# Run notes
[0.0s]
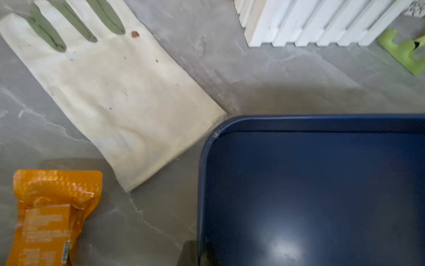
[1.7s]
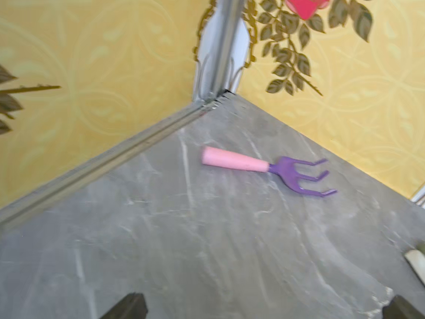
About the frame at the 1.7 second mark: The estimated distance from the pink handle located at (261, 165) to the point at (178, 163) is 121 millimeters.
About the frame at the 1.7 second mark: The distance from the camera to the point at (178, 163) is 369 millimeters.
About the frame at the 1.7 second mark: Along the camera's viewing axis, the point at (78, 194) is 308 millimeters out.
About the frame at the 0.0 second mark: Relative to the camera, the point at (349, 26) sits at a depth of 310 millimeters.
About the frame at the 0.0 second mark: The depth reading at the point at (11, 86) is 198 millimeters.
